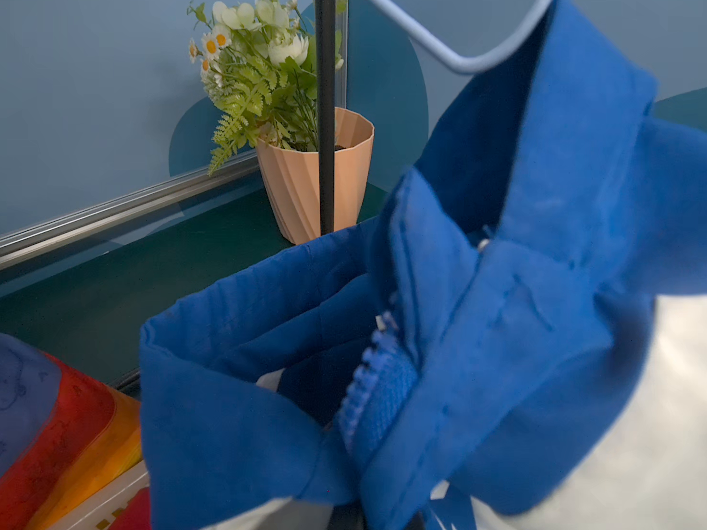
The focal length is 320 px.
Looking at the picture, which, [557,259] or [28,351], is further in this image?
[28,351]

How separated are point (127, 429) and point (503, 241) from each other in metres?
0.273

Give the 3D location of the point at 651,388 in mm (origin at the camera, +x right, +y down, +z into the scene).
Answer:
(59, 23, 60)

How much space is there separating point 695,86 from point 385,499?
0.607m

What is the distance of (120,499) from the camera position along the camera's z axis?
212 mm

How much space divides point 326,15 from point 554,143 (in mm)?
238

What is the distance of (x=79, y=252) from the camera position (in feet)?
1.749

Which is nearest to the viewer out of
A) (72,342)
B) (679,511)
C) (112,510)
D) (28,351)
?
(679,511)

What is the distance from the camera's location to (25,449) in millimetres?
159

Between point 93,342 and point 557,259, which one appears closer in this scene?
point 557,259

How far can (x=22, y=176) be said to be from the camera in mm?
470

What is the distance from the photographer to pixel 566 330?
59 millimetres

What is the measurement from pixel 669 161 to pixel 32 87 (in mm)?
634

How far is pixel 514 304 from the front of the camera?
2.36 inches

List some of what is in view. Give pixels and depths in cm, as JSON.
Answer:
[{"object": "blue jacket", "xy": [538, 269], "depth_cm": 6.0}]

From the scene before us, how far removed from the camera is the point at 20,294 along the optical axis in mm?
474

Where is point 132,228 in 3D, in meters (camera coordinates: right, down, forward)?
(-0.377, -0.057, 0.577)

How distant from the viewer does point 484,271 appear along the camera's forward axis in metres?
0.060
